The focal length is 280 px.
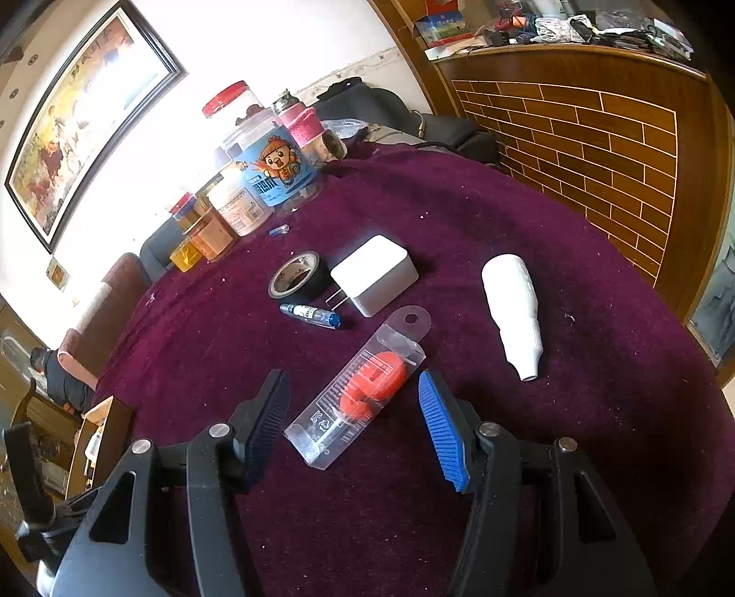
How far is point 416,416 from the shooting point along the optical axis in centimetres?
13.2

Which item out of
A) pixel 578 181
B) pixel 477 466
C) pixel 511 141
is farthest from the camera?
pixel 511 141

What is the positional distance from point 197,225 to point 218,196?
0.064 meters

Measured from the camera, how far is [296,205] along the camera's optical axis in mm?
412

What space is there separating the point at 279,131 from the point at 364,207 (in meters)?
0.194

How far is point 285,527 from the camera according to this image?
0.381 ft

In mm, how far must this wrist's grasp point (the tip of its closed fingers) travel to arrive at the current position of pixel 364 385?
20

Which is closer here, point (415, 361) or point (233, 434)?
point (233, 434)

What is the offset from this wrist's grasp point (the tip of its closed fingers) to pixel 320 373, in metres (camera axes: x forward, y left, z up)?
(0.054, 0.023, -0.011)

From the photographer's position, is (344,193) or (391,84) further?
(391,84)

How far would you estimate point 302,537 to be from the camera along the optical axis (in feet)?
0.358

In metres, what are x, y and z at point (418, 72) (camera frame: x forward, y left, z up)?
(1.097, -0.340, 1.202)

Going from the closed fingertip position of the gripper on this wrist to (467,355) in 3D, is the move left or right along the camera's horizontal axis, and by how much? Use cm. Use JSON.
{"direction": "right", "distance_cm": 5.9}

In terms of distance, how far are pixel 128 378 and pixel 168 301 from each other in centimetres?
18.7

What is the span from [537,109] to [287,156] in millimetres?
716

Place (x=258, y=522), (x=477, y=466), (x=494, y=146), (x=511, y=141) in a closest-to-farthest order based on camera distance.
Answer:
(x=477, y=466)
(x=258, y=522)
(x=511, y=141)
(x=494, y=146)

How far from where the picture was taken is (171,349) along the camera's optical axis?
1.121 ft

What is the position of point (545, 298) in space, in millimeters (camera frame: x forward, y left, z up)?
(126, -102, 1)

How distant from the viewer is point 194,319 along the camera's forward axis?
0.358 meters

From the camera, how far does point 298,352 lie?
0.677ft

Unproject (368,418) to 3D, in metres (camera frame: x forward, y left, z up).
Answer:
(0.141, -0.008, -0.062)

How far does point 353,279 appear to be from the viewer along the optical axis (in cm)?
19.4

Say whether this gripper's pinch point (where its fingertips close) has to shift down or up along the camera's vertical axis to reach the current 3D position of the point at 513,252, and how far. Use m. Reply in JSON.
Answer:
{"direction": "up", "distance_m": 0.067}

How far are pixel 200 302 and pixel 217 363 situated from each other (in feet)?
0.561

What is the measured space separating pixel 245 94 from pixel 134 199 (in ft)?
5.669

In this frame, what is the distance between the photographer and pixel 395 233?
245mm

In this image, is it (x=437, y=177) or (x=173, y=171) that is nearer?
(x=437, y=177)
